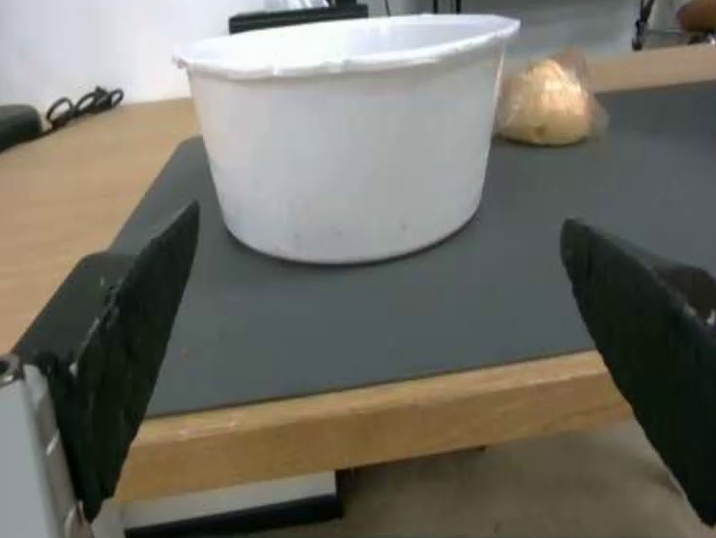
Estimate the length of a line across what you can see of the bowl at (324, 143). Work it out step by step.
Actual span ≈ 17.5 cm
Edges: (207, 155), (491, 128)
Span in pixels = √((491 − 207)² + (155 − 128)²) = 285 px
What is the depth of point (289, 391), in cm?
20.4
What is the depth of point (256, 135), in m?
0.250
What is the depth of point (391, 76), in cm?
23.2
